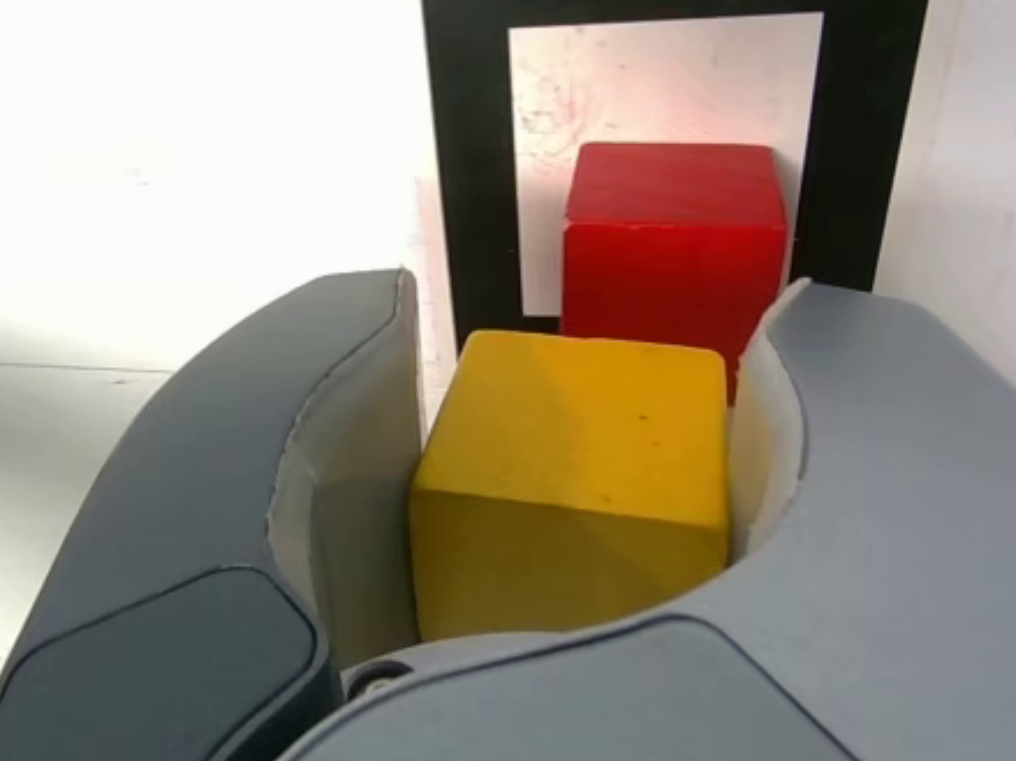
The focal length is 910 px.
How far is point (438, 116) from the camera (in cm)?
20.2
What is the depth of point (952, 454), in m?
0.074
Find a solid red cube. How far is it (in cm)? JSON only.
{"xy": [676, 227], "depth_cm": 15.8}
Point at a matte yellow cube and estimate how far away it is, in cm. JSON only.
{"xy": [568, 489], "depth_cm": 10.7}
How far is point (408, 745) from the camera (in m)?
0.057
